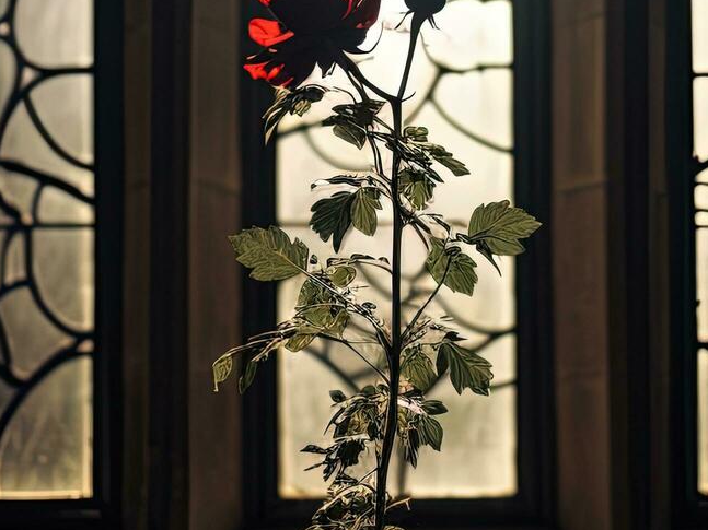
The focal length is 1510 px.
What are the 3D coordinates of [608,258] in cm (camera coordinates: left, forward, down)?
(-47, 277, -1)

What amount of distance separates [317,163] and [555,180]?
48cm

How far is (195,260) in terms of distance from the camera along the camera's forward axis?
2818mm

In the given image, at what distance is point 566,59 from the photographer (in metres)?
2.94

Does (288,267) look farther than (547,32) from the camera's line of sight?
No

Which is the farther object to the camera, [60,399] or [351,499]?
[60,399]

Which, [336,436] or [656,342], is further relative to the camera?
[656,342]

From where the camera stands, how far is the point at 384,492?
191cm

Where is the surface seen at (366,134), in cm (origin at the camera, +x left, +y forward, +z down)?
(-1, 184, -16)

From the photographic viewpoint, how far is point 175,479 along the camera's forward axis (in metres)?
2.80

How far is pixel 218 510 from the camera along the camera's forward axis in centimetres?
291

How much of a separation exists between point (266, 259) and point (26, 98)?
138 centimetres

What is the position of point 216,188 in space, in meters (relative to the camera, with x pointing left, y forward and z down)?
(0.26, 2.90, -0.15)

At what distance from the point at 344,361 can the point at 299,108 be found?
1.20 m

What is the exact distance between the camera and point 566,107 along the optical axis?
2.94m

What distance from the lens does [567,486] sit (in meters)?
2.95

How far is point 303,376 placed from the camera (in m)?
3.06

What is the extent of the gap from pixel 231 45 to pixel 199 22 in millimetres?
128

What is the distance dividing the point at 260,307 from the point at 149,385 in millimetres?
311

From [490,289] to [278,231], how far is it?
4.03 feet

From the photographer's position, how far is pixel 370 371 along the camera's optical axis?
3.01 m
